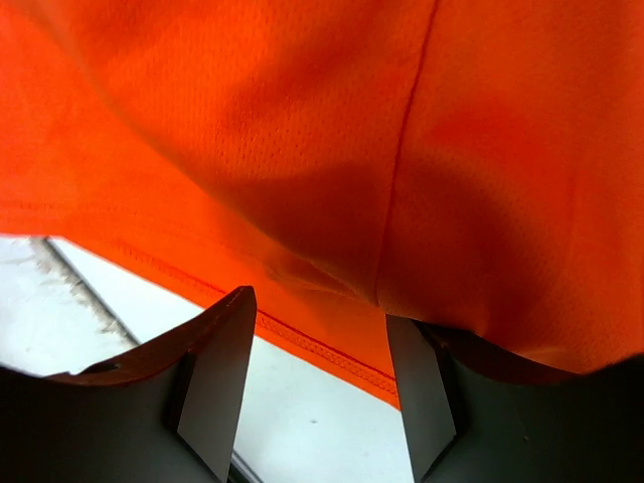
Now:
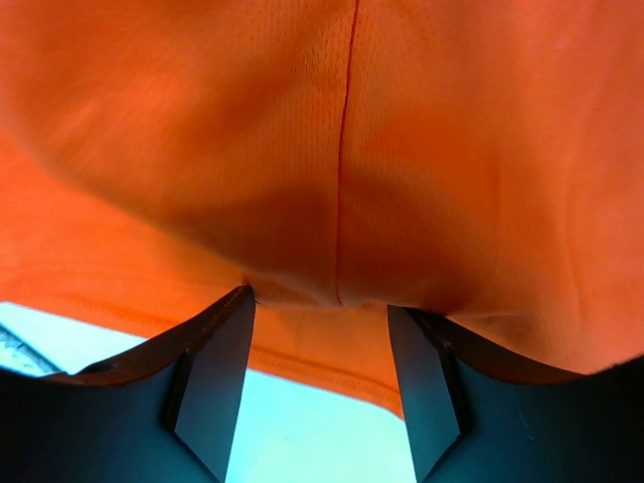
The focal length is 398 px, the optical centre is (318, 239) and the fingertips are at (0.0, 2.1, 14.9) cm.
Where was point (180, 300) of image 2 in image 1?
[222, 266]
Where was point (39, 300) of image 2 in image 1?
[92, 242]
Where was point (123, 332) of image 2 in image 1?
[165, 288]
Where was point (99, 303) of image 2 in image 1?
[147, 256]
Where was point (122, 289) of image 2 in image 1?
[169, 245]
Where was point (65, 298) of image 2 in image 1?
[117, 245]
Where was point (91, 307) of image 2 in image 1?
[139, 258]
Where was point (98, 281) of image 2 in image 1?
[148, 233]
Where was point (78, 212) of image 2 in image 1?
[137, 161]
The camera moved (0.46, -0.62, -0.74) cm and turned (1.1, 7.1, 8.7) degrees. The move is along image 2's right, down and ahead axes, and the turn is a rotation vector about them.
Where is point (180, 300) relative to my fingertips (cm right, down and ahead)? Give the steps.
In image 1: (222, 266)
Lens distortion: small
Without the rotation = (222, 266) rotated by (-1.1, -7.1, -8.7) degrees = (174, 293)
Disparity in y = 293 - 300 = -7 px, too small to triangulate
Depth by eye: about 16.2 cm
Right of the camera = (x - centre x) * depth / focal length = (180 - 318) * 16.2 / 398 = -5.6 cm
Down from the camera = (y - centre y) * depth / focal length = (300 - 239) * 16.2 / 398 = 2.5 cm
From the fingertips = (right, down, depth) - fingertips = (-5.6, 2.5, 16.2) - (0.0, 2.1, 14.9) = (-5.6, 0.4, 1.3) cm
Between the fingers? no
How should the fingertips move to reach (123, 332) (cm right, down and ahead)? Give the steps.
In image 1: (165, 288)
Lens distortion: small
Without the rotation = (165, 288) rotated by (-1.1, -7.1, -8.7) degrees = (115, 327)
Disparity in x = 115 - 123 = -8 px, too small to triangulate
Depth by eye: about 17.4 cm
Right of the camera = (x - centre x) * depth / focal length = (123 - 318) * 17.4 / 398 = -8.5 cm
Down from the camera = (y - centre y) * depth / focal length = (332 - 239) * 17.4 / 398 = 4.1 cm
From the fingertips = (right, down, depth) - fingertips = (-8.5, 4.1, 17.4) - (0.0, 2.1, 14.9) = (-8.5, 2.0, 2.5) cm
Between the fingers? no
